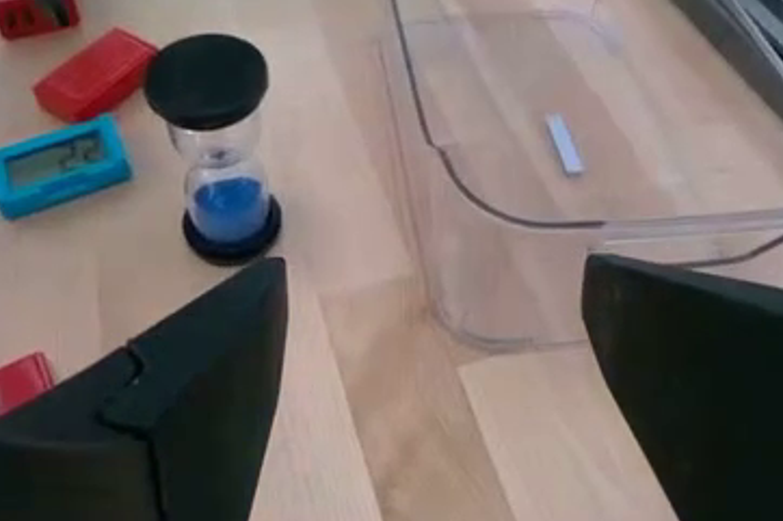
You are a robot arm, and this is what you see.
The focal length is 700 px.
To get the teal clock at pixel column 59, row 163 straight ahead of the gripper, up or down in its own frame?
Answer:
Move the gripper down.
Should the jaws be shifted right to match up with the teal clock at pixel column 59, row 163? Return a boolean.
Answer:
False
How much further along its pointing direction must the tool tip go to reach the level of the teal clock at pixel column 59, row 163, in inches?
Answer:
That'd be 8.9 in.
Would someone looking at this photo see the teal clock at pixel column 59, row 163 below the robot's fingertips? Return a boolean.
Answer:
False.
